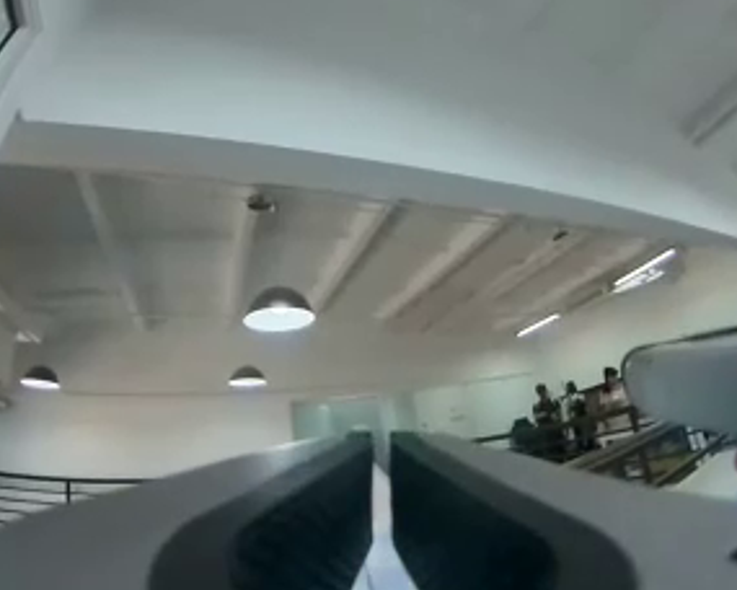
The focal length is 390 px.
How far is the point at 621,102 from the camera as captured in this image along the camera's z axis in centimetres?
262.2

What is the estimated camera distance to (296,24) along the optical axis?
150.3 cm

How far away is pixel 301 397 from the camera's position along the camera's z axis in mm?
5647

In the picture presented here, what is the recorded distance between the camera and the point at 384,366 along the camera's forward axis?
20.480 feet

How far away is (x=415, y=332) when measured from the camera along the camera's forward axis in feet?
21.602

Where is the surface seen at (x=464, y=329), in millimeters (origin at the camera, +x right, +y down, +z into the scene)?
(1651, 625, 6660)

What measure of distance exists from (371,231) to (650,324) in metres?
4.538

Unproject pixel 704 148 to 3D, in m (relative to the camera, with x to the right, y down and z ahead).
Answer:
(3.660, -1.498, 3.200)

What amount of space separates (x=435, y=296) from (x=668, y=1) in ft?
15.435

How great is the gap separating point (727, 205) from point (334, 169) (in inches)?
154.90

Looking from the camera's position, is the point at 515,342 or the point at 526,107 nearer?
the point at 526,107

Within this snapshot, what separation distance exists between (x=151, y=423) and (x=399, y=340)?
3.887m

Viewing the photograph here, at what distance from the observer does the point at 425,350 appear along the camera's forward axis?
6.527m

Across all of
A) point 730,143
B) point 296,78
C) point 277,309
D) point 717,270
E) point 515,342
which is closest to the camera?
point 296,78

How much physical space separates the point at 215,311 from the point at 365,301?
2268 mm

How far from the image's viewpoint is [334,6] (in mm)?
1660

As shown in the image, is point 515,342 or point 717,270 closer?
point 717,270

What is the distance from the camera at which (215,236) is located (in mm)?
3850

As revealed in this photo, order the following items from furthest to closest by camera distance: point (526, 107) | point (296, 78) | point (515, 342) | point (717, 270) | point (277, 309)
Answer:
1. point (515, 342)
2. point (717, 270)
3. point (277, 309)
4. point (526, 107)
5. point (296, 78)

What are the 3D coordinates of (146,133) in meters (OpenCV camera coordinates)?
(-0.685, -0.475, 1.038)

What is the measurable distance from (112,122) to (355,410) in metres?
5.397

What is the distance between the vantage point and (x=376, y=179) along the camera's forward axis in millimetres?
1412

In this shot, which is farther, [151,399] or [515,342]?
[515,342]
